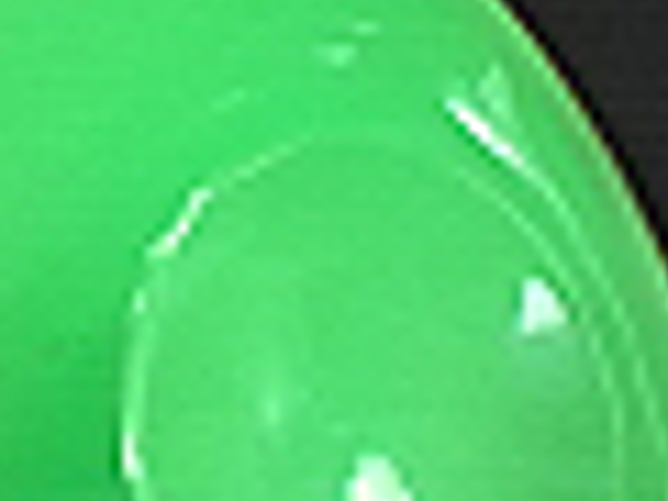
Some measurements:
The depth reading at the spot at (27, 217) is 19.3 centimetres.
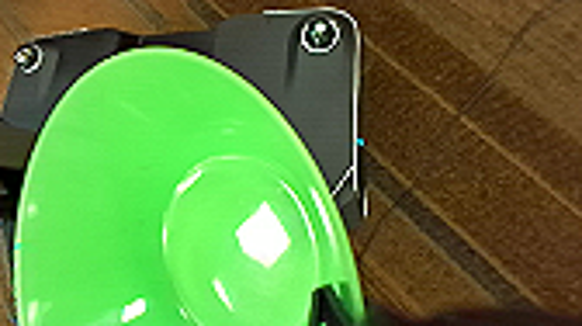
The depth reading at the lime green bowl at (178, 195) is 18.8 centimetres.
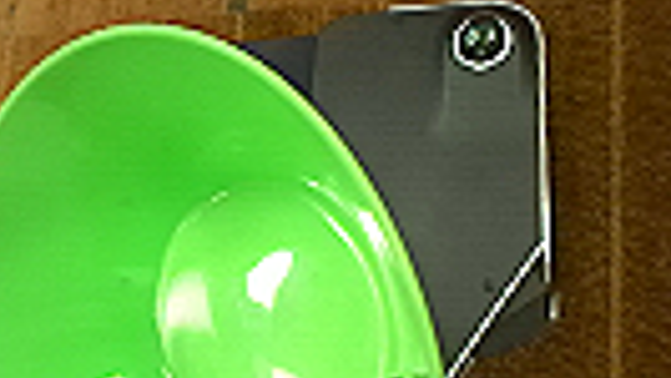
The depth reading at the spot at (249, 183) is 17.8 centimetres.
